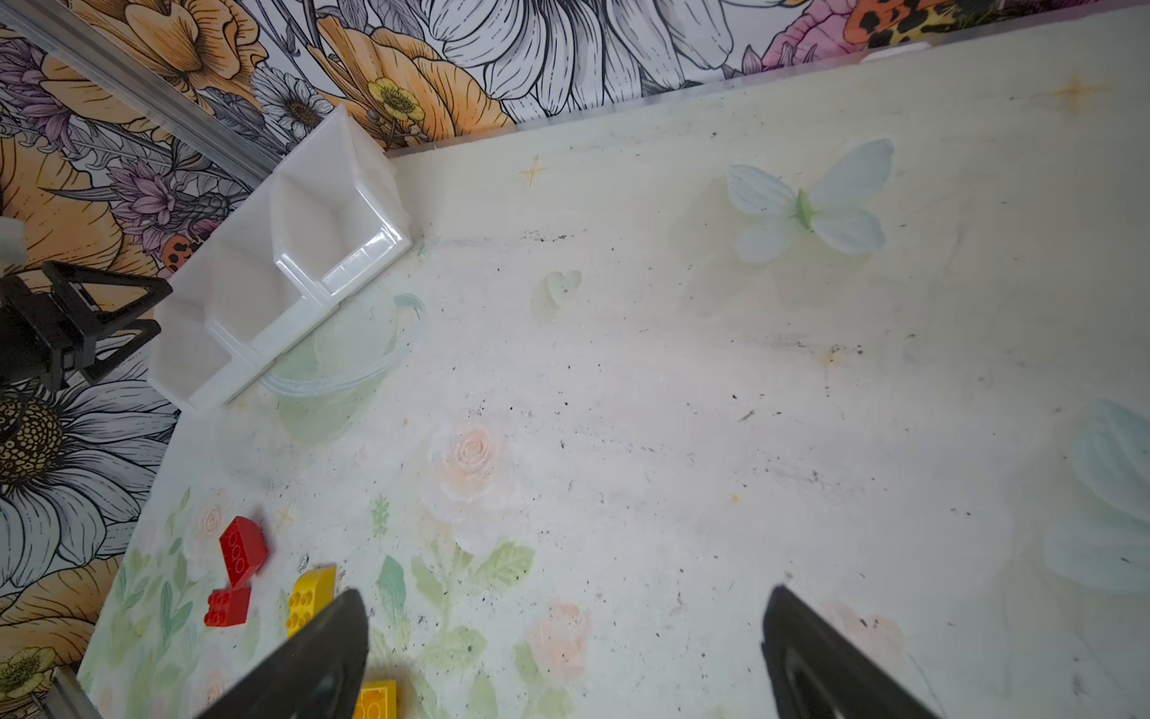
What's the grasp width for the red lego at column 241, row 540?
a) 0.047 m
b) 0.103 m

a

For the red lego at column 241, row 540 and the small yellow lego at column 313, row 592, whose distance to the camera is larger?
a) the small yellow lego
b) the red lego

b

